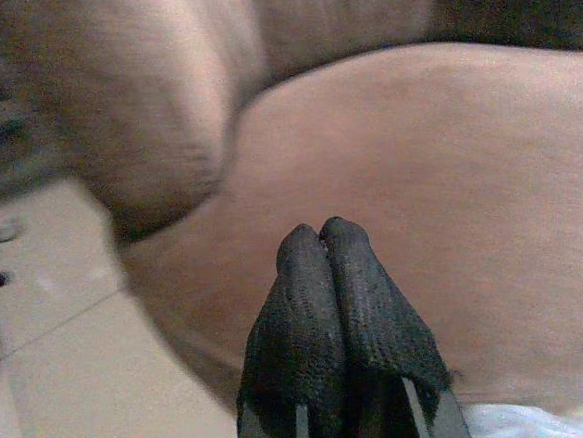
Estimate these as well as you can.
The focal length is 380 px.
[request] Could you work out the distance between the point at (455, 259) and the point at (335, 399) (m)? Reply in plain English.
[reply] The Euclidean distance from the point at (455, 259) to the point at (335, 399) measures 0.261 m.
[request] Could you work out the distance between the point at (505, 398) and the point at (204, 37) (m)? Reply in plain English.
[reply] The Euclidean distance from the point at (505, 398) to the point at (204, 37) measures 0.407 m.
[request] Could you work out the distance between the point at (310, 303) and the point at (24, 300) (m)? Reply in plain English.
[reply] The Euclidean distance from the point at (310, 303) to the point at (24, 300) measures 0.985 m.
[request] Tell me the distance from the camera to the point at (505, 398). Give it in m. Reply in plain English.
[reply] The distance from the camera to the point at (505, 398) is 0.258 m.
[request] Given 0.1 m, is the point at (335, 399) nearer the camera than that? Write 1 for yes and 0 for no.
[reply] 1
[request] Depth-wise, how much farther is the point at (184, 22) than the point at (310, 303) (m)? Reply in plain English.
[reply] From the camera, the point at (184, 22) is more distant than the point at (310, 303) by 0.268 m.
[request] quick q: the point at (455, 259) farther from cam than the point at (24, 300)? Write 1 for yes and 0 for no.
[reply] 0
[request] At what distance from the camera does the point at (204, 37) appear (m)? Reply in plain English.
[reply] The range from the camera to the point at (204, 37) is 0.376 m.
